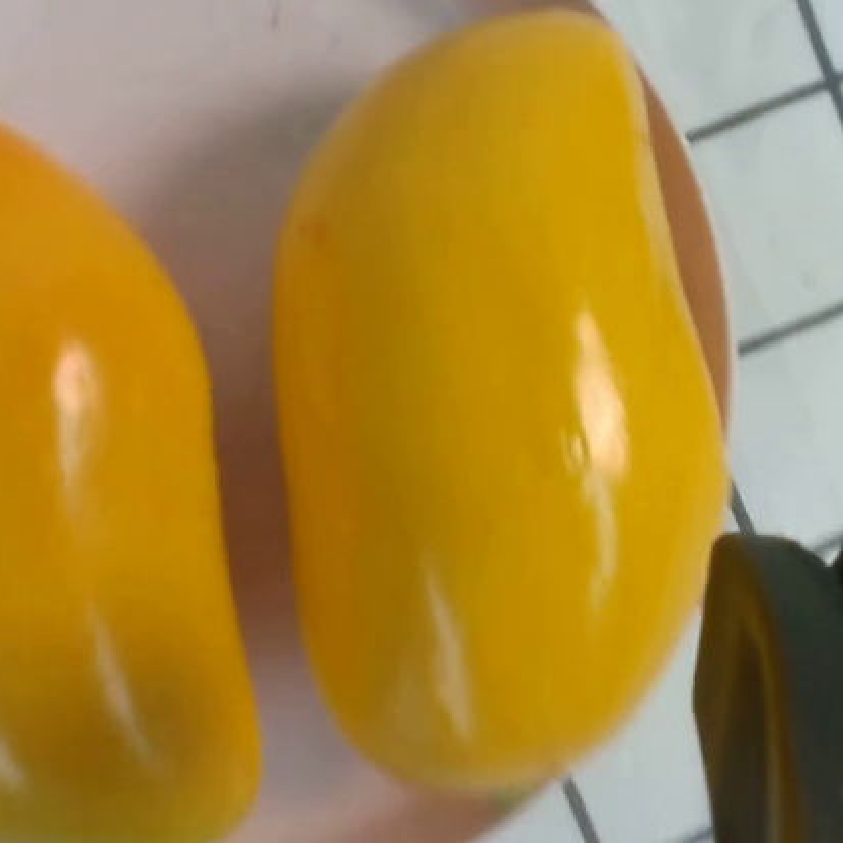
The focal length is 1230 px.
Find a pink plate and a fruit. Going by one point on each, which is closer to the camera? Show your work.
Pink plate: pixel (177, 27), depth ≈ 21.6 cm
Fruit: pixel (501, 416), depth ≈ 16.0 cm
Comparison: 16.0 < 21.6
Answer: fruit
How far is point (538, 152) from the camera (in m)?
0.167
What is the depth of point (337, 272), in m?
0.172
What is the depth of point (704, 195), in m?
0.207
